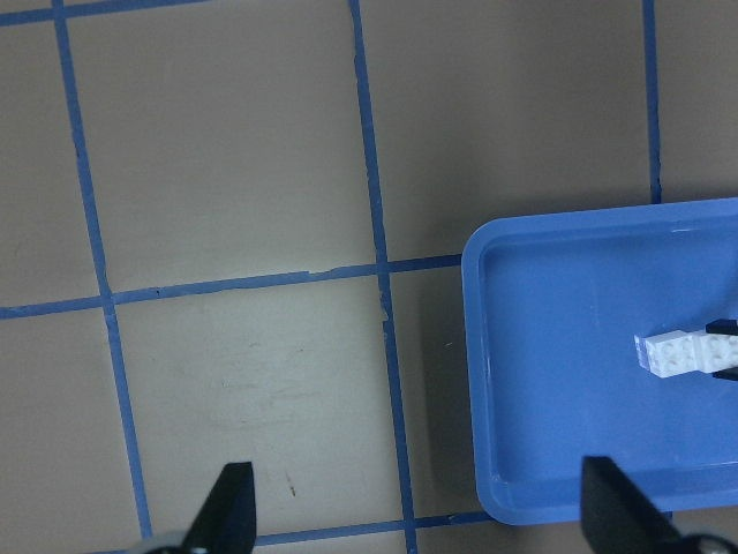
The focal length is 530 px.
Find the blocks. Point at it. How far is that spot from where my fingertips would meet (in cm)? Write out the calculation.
Where the fingertips would meet: pixel (413, 471), depth ≈ 16.0 cm
Blocks: pixel (682, 352), depth ≈ 45.5 cm
Forward = object depth − fingertip depth = 45.5 − 16.0 = 29.5 cm
Right of the fingertips ≈ 25.2 cm
Down from the fingertips ≈ 0.5 cm
Distance = √(forward² + right² + down²) = √(29.5² + 25.2² + 0.5²) = 38.8 cm
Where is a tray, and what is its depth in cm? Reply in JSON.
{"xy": [542, 380], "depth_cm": 47.7}
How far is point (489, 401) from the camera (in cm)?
47.6
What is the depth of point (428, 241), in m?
0.46
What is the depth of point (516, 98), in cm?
44.9
